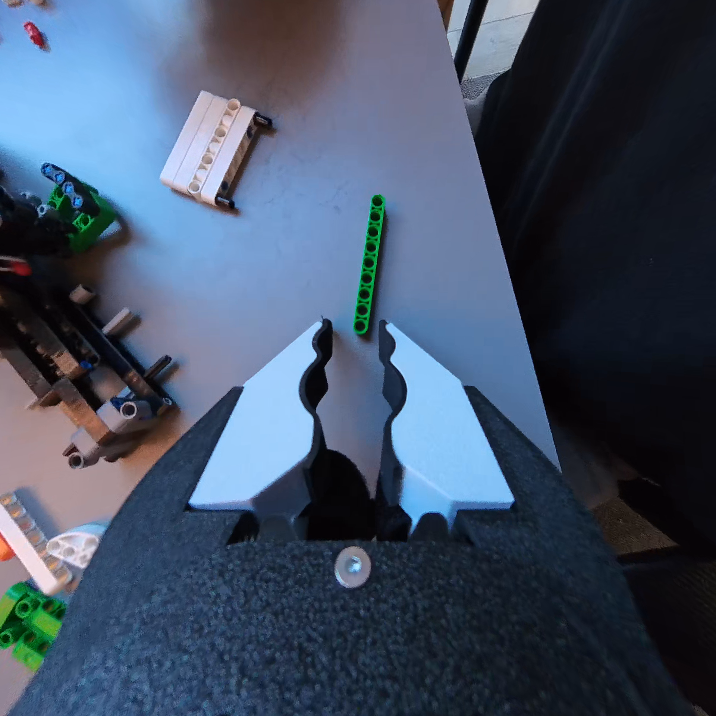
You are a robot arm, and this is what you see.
**depth from camera for the spot at pixel (332, 137)**
about 16.3 centimetres

**depth from camera for the spot at pixel (706, 623)**
about 17.5 centimetres

**depth from camera for the spot at pixel (418, 160)**
about 16.0 centimetres

